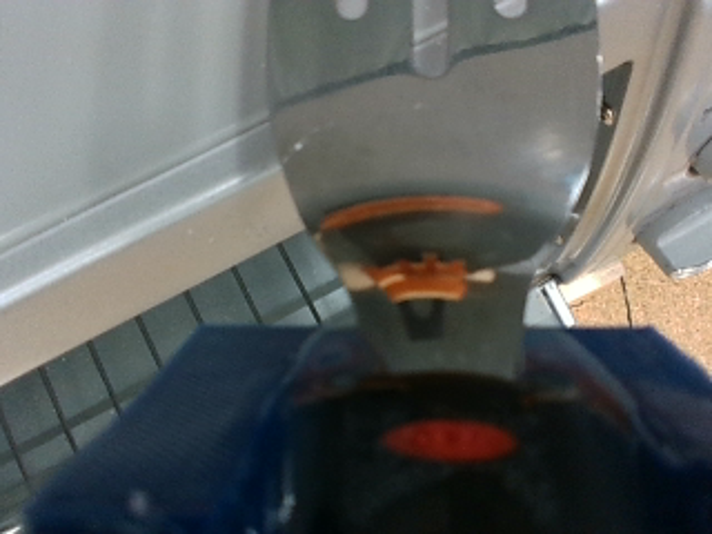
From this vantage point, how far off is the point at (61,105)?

5.1 inches

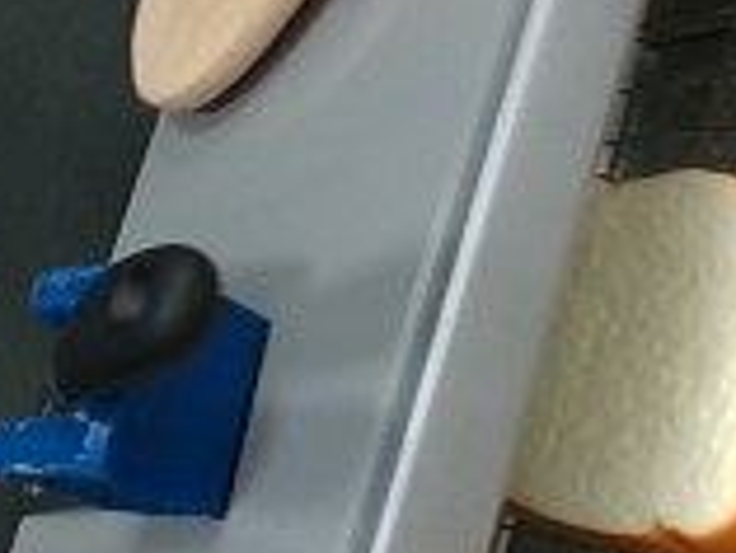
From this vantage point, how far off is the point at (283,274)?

13.9 inches

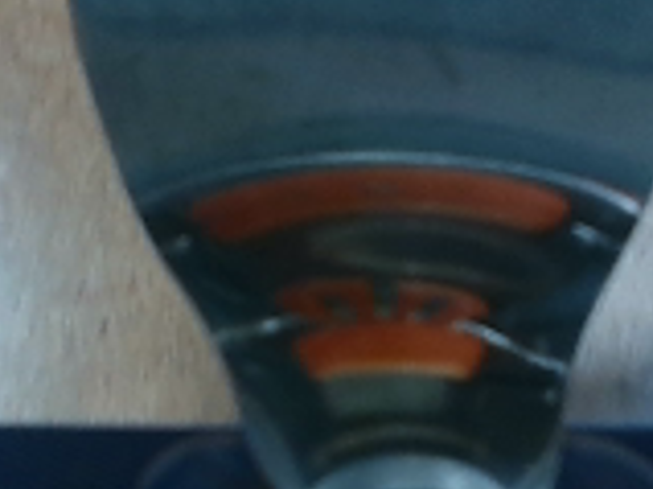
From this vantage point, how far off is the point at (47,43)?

9.7 inches

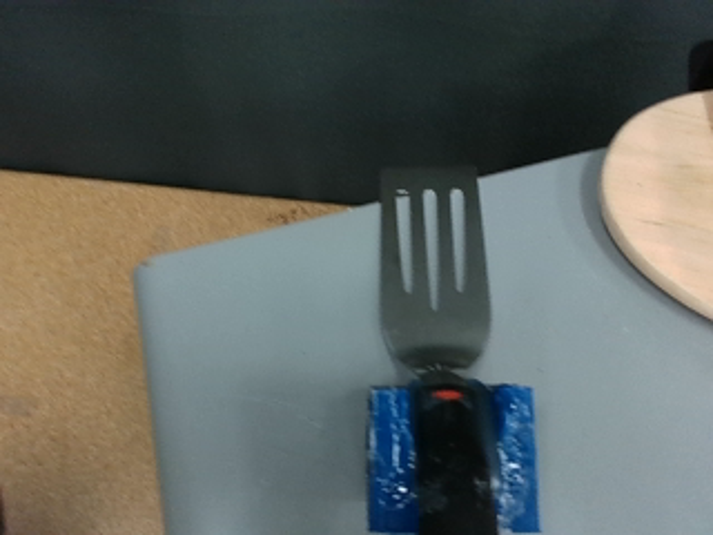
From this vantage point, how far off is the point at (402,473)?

7.7 inches

